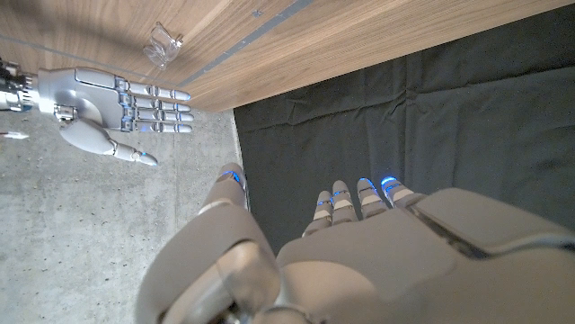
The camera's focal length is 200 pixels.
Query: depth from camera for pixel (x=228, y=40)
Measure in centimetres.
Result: 38.4 cm
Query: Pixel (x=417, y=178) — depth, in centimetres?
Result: 52.5 cm
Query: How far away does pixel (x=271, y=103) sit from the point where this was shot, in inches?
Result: 31.6 in
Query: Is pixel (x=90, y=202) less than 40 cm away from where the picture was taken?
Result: Nope
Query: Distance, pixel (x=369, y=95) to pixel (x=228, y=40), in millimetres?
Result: 391 mm
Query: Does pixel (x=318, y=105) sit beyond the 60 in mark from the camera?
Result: Nope
